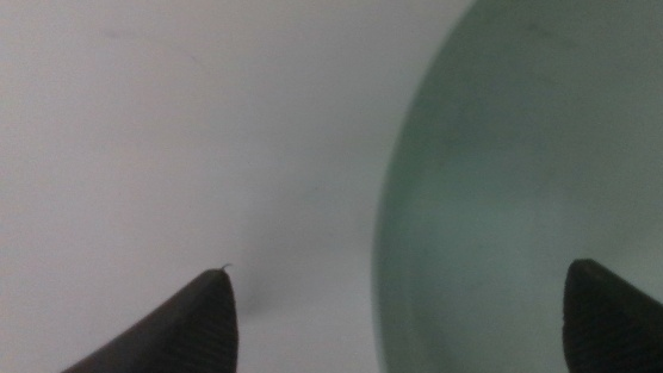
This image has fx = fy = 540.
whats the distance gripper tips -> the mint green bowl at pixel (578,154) Approximately 2.5 inches
